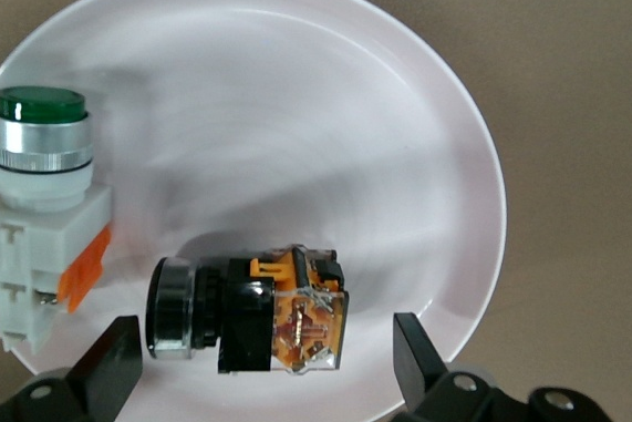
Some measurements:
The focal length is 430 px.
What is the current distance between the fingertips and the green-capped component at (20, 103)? 11.1 cm
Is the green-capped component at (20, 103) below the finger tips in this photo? no
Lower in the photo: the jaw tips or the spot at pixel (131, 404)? the spot at pixel (131, 404)
